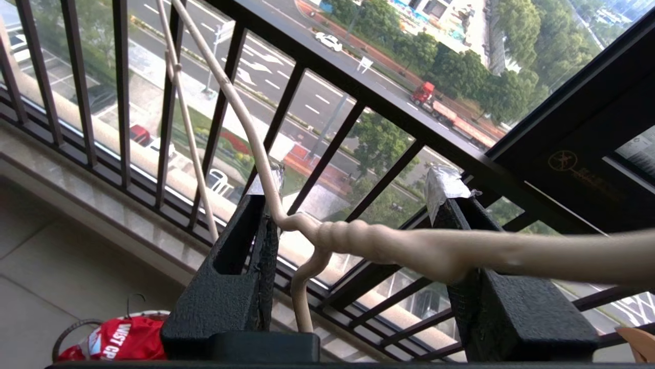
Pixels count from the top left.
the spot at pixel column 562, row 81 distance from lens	20.2 in
